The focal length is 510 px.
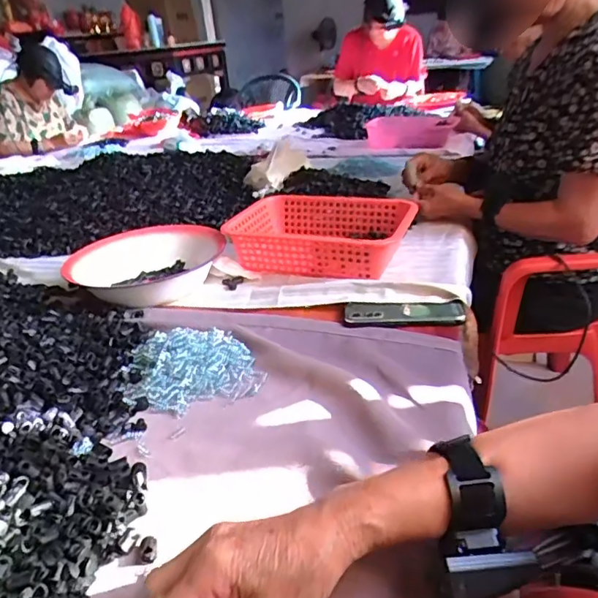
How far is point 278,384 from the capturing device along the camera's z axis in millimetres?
597

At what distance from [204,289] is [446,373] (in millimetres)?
428

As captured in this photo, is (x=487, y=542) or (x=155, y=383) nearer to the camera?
(x=487, y=542)

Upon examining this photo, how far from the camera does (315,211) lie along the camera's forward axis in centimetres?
106.1

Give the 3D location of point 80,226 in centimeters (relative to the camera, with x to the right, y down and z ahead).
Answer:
(-49.2, -16.2, 115.0)

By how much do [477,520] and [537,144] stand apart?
2.956 feet

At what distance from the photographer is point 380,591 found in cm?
36.0

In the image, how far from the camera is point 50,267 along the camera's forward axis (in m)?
1.012

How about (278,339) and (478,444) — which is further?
(278,339)

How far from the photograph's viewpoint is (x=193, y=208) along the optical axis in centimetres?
120.5

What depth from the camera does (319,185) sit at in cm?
125.1

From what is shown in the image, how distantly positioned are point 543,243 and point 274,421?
0.777m

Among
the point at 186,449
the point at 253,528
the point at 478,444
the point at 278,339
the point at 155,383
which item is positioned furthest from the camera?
the point at 278,339

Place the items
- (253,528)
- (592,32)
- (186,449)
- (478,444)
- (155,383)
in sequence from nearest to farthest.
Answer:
(253,528), (478,444), (186,449), (155,383), (592,32)

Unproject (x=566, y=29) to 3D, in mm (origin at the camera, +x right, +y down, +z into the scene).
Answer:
(539, -542, 1031)

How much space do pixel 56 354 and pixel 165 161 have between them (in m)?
0.840

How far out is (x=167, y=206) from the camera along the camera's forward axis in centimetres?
118.5

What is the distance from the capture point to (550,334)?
1110 millimetres

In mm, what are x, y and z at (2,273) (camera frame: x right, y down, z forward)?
(-587, -50, 1015)

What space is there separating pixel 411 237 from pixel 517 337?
323 millimetres

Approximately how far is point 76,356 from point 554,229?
90.1cm

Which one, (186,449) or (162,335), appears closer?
(186,449)

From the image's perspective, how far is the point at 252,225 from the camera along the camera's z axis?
1.028 meters
